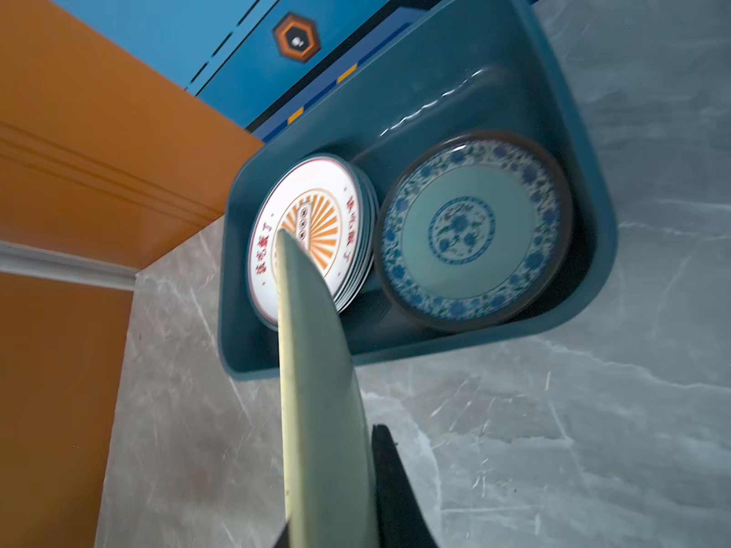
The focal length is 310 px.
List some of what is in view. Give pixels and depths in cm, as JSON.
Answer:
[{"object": "floral plate", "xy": [471, 231], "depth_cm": 24.6}]

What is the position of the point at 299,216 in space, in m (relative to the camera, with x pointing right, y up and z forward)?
(-0.076, 0.062, 0.349)

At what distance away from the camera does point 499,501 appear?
0.720 ft

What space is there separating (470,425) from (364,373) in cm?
10.4

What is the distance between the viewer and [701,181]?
7.50 inches

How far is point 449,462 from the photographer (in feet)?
0.80

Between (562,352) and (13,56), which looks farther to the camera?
(13,56)

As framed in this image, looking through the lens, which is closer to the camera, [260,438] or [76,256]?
[260,438]

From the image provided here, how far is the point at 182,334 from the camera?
1.770 ft

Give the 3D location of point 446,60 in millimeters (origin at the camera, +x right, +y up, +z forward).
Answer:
(71, 177, 271)

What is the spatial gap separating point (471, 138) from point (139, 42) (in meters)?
0.32

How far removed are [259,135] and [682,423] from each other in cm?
46.4

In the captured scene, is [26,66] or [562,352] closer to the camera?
[562,352]

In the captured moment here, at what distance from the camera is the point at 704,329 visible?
179 mm

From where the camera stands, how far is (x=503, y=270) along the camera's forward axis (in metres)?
0.23

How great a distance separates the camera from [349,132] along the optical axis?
13.28 inches

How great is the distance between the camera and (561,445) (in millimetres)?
205

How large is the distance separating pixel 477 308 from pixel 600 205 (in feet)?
0.32
